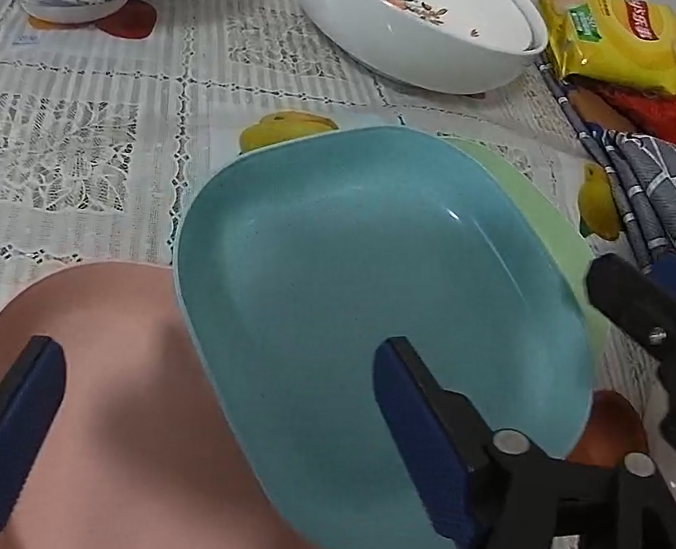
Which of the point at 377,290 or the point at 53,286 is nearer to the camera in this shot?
the point at 53,286

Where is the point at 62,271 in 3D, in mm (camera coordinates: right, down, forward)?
(-91, 1, 146)

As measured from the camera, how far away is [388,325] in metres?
0.172

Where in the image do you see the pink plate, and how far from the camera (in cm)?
(134, 499), 14.7 cm

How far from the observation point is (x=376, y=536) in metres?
0.123

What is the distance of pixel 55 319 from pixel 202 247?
61mm

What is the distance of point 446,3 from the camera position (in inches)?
14.09

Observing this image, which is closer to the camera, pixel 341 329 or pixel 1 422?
pixel 1 422

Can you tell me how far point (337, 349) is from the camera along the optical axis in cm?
16.2

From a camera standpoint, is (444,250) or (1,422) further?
(444,250)

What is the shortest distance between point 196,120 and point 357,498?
0.626ft

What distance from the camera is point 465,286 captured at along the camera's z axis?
18.8 cm

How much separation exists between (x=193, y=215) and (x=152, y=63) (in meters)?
0.153

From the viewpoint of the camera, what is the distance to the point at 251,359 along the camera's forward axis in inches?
5.76

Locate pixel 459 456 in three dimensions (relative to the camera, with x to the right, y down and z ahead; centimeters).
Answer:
(2.2, 3.1, 7.9)

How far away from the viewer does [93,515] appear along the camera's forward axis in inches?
5.48

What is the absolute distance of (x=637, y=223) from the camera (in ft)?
1.075

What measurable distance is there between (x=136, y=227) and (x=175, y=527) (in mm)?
122
